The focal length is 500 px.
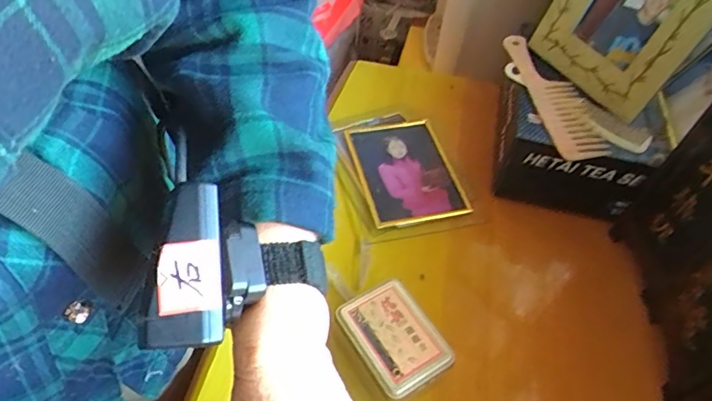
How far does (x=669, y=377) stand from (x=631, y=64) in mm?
368

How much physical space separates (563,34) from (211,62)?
1.881ft

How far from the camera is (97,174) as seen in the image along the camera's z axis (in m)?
0.25

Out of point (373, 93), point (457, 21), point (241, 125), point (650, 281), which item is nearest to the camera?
point (241, 125)

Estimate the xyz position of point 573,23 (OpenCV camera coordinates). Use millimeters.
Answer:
(284, -232, 654)

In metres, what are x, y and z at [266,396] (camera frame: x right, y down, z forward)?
(-0.037, 0.082, 0.209)

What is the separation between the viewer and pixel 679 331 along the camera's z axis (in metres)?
0.54

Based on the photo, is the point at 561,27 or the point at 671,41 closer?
the point at 671,41

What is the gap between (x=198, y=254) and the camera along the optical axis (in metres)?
0.21

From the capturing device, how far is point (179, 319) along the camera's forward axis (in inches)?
7.80

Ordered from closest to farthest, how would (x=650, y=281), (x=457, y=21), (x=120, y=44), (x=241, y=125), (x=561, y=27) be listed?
(x=120, y=44) → (x=241, y=125) → (x=650, y=281) → (x=561, y=27) → (x=457, y=21)

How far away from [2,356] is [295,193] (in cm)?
16.0

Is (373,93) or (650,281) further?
(373,93)

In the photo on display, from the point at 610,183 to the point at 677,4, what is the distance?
0.21 m

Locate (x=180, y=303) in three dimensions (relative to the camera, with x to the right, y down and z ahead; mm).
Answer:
(-70, 41, 200)

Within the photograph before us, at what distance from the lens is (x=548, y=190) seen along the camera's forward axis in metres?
0.67

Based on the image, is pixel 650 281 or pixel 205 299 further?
pixel 650 281

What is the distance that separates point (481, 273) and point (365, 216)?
0.534 feet

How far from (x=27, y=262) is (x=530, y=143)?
54.0 cm

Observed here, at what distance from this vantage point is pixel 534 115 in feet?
2.07

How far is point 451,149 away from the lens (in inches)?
30.32

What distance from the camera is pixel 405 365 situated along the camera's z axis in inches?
18.96

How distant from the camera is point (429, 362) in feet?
1.58
